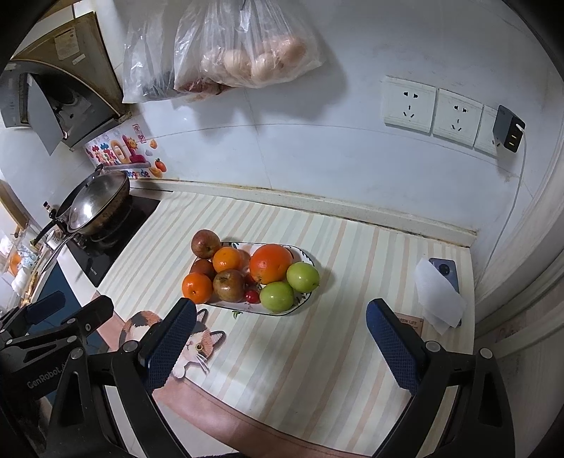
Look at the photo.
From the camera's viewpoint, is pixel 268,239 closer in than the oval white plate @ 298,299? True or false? false
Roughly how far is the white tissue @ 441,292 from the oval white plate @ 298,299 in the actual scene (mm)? About 279 millimetres.
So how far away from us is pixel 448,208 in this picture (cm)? Somewhere near 36.6 centimetres.
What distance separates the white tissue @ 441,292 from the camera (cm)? It's about 32.1 centimetres away.
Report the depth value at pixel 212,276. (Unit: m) It's about 0.428 metres away.
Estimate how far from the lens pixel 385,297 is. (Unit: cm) Roughly 37.6 centimetres.
